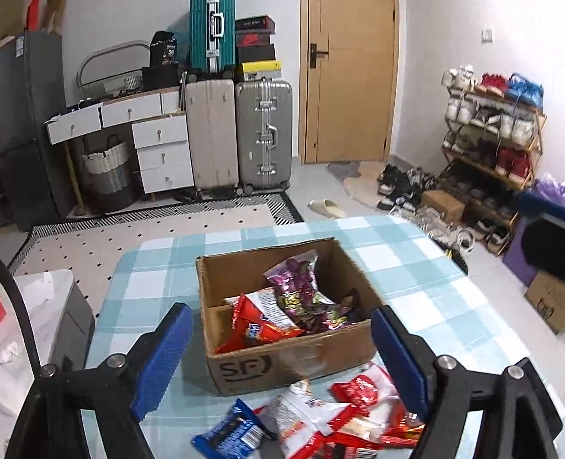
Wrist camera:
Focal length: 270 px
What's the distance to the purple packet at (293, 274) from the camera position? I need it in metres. 0.44 metres.
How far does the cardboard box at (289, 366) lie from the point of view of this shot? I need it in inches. 13 inches.
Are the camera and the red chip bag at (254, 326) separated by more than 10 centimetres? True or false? True.
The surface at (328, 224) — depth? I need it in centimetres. 74 centimetres.
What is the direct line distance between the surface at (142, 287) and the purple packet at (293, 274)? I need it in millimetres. 333 millimetres.
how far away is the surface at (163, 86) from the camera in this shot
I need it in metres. 1.58 metres.
